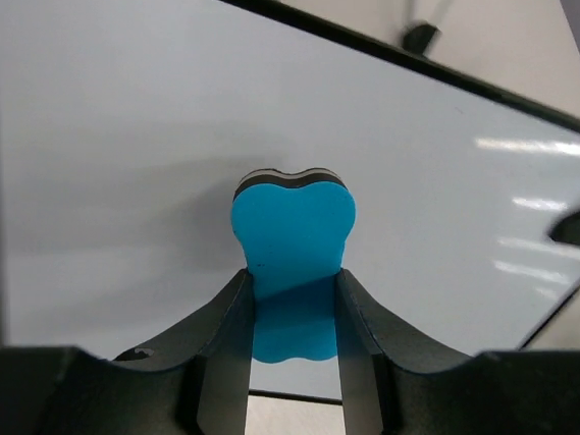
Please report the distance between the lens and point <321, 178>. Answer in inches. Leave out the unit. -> 4.9
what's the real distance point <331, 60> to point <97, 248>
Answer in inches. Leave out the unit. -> 6.1
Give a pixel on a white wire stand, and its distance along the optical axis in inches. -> Not in the image.
